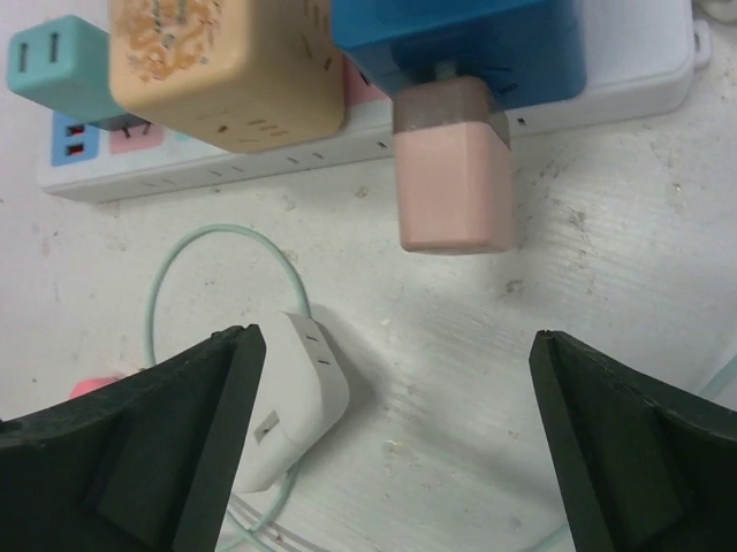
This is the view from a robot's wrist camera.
<question>Depth of pixel (507, 258) from the viewer? In millimetres, please. No need to be exact. Leave out the unit.</question>
<answer>189</answer>
<question>How far does pixel (489, 438) lie from the point of view of this shot? In millimetres, please. No need to be exact. Leave out the unit.</question>
<answer>186</answer>
<question>depth from camera for pixel (658, 317)
In millimetres, please. No need to be exact. Leave out the unit.</question>
<answer>164</answer>
<question>Estimate depth: pixel (577, 163). In millimetres, please. No need to be exact. Leave out the unit.</question>
<answer>180</answer>
<question>Estimate the real-world distance between pixel (577, 163) and pixel (658, 317). In millimetres, please. No need to be exact. Leave out the unit.</question>
<answer>62</answer>
<question>Roughly how much farther back than pixel (633, 221) is pixel (278, 175)? In millimetres, please. No need to be exact. Leave out the unit.</question>
<answer>70</answer>
<question>How much distance separates the camera from pixel (698, 193)? In millimetres, please. No need to be exact. Leave out the unit.</question>
<answer>162</answer>
